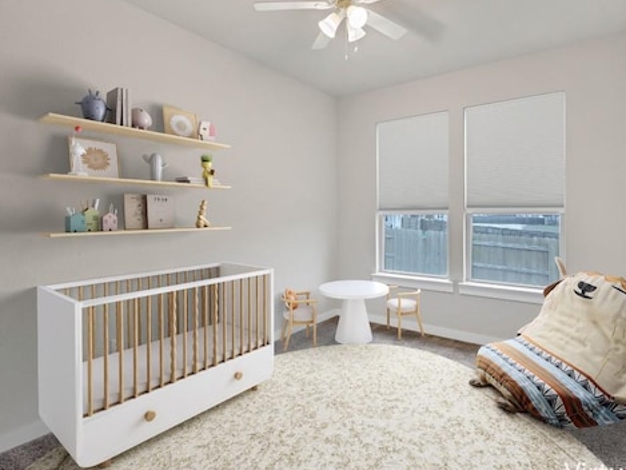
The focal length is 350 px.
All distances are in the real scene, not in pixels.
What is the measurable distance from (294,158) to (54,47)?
2029mm

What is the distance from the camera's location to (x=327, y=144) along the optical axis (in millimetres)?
4087

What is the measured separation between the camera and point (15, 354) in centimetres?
213

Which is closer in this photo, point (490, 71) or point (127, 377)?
point (127, 377)

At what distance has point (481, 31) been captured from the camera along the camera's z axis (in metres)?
2.48

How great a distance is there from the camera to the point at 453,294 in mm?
3411

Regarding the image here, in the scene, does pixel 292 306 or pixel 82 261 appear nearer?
pixel 82 261

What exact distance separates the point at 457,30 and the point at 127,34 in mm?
2339

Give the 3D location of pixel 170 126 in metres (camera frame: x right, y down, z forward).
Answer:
(-1.00, -0.79, 2.61)

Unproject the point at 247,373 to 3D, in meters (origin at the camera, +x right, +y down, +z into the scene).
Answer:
(-0.41, 0.89, 2.41)

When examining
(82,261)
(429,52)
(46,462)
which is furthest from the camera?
(429,52)

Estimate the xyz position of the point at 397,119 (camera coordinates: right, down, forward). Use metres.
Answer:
(0.94, -1.28, 3.72)

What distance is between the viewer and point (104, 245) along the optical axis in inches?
95.8

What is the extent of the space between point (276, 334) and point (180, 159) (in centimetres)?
183

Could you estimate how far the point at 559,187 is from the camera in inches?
110

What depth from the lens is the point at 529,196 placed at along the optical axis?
2931 millimetres

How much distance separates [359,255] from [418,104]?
1799 millimetres

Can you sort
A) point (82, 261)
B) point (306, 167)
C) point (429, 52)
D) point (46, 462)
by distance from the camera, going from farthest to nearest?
point (306, 167) > point (429, 52) > point (82, 261) > point (46, 462)

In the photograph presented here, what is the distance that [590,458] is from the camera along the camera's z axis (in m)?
1.64

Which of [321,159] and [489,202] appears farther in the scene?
[321,159]

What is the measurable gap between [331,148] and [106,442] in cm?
328

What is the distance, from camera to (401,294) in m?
3.32

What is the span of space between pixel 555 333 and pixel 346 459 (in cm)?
158
